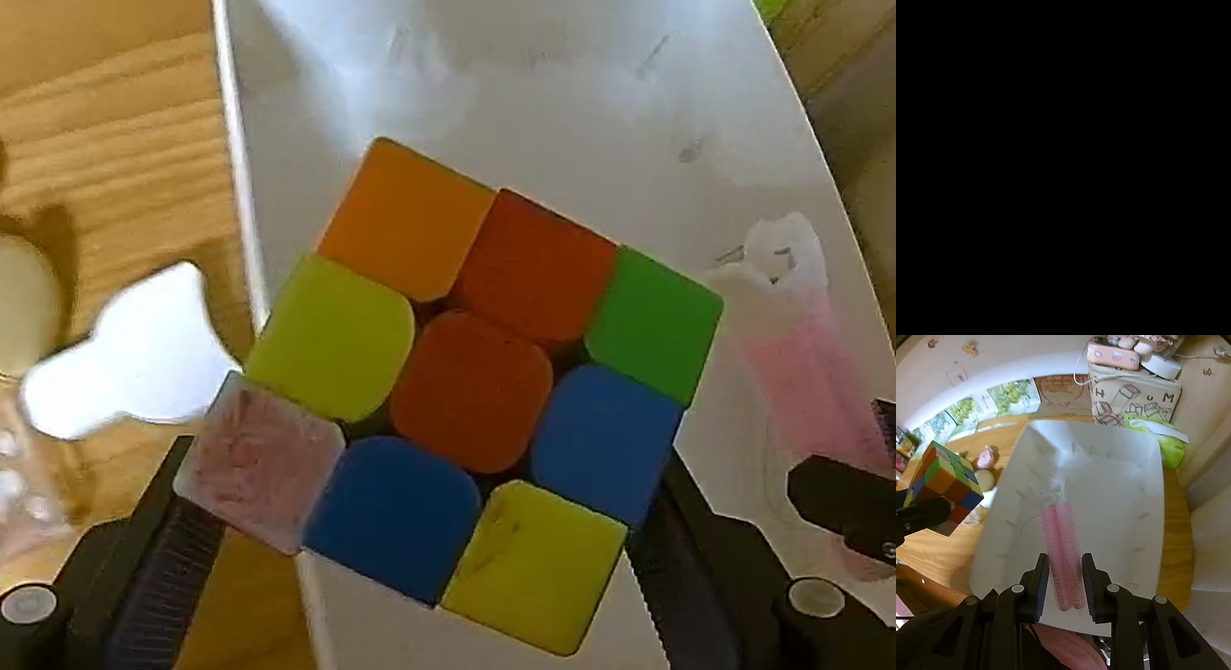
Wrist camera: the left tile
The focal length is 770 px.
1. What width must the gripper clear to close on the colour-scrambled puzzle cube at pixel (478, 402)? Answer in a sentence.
To fit around the colour-scrambled puzzle cube at pixel (478, 402), the fingers should spread 54 mm.
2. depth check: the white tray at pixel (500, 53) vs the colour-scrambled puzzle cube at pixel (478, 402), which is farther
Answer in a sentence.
Of the two, the white tray at pixel (500, 53) and the colour-scrambled puzzle cube at pixel (478, 402), the farther is the white tray.
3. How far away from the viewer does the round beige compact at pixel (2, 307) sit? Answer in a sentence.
From where the picture was taken, the round beige compact at pixel (2, 307) is about 251 mm away.
